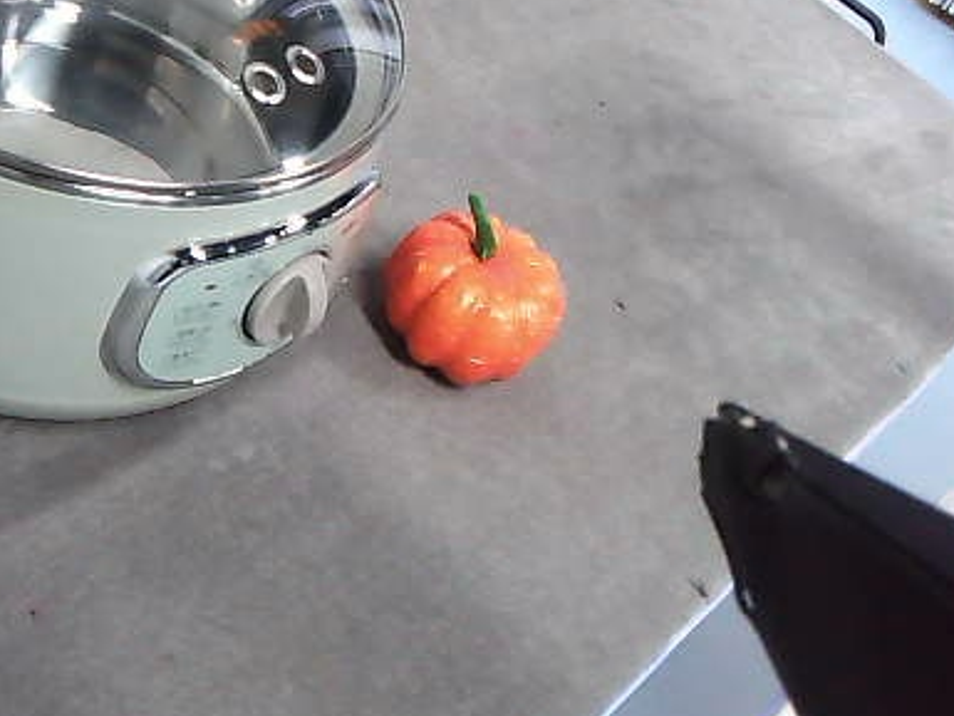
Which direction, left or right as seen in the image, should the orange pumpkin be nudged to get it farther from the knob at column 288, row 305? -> right
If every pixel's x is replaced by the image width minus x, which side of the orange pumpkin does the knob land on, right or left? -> right
